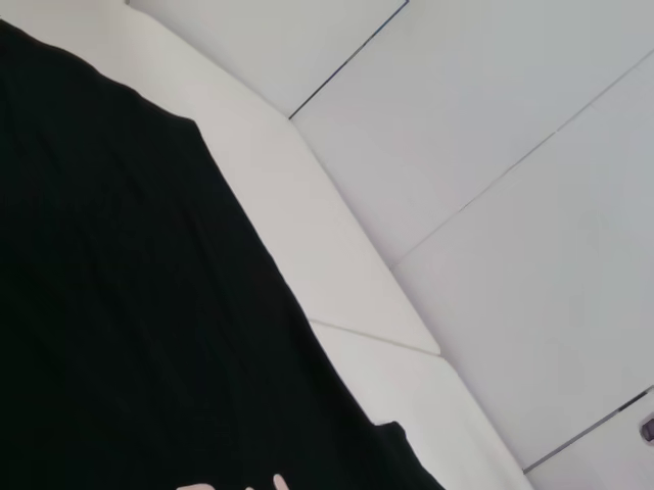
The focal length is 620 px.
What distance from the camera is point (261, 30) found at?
42.32 inches

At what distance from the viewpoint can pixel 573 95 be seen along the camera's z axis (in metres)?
0.963

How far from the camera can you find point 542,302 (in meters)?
0.922

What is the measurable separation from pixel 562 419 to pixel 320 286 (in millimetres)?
406

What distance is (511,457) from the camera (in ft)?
2.881

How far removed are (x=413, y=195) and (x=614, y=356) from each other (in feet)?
1.322

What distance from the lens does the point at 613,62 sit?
94.2 centimetres

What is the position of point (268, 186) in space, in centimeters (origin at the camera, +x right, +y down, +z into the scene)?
(-7.1, -8.6, 84.9)

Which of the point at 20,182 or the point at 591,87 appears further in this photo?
the point at 591,87

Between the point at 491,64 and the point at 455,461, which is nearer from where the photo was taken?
the point at 455,461

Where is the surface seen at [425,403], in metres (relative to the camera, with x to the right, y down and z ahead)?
(0.128, 0.189, 0.761)

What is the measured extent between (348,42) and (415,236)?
402mm

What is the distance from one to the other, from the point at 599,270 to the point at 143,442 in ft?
2.409

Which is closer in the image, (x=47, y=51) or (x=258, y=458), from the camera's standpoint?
(x=258, y=458)

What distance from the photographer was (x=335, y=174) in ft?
3.844

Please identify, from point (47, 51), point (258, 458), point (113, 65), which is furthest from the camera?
point (113, 65)

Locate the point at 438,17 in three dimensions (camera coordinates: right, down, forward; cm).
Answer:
(21.2, -41.5, 112.4)

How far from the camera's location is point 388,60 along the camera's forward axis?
3.808 feet

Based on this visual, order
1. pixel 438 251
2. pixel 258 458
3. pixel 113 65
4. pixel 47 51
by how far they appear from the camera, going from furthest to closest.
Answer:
pixel 438 251, pixel 113 65, pixel 47 51, pixel 258 458

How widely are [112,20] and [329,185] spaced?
1.556 ft

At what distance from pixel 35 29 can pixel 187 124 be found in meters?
0.191

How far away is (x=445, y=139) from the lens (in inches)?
41.93

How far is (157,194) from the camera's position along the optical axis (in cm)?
56.6
